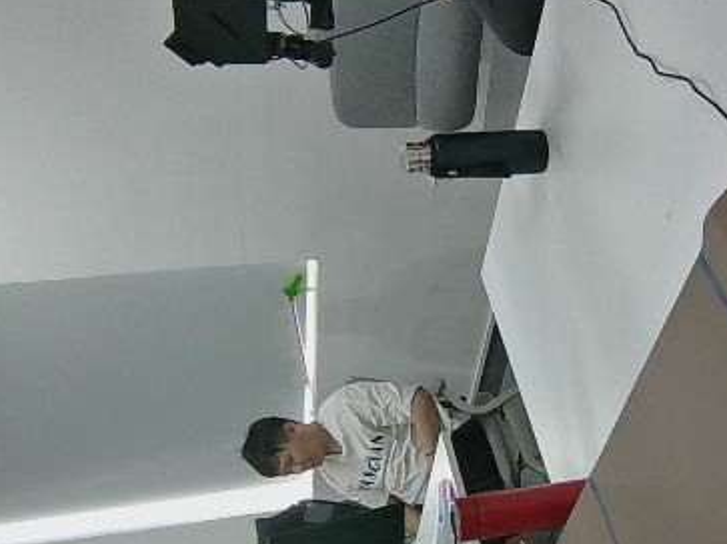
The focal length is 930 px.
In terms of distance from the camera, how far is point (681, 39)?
1.023m

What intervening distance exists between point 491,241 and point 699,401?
941 millimetres

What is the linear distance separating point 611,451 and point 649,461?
0.312 ft

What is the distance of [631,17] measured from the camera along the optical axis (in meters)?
1.140

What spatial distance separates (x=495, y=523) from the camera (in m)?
1.286

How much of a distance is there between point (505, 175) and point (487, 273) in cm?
37.9

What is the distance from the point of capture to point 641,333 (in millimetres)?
1165

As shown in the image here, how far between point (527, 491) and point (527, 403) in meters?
0.329

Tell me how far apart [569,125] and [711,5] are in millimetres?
410

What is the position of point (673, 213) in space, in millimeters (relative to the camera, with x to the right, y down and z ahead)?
(365, -71, 1063)

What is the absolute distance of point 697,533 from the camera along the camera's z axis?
857mm

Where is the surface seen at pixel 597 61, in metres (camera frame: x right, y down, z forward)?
(0.316, -0.286, 1.243)

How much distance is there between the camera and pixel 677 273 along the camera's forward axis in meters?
1.066

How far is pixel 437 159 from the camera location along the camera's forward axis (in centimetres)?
141.5

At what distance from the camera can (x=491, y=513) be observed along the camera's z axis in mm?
1288

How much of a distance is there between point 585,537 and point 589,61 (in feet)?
2.117

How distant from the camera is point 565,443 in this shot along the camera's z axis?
145.5 centimetres

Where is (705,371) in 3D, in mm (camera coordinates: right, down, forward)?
(314, 91, 819)
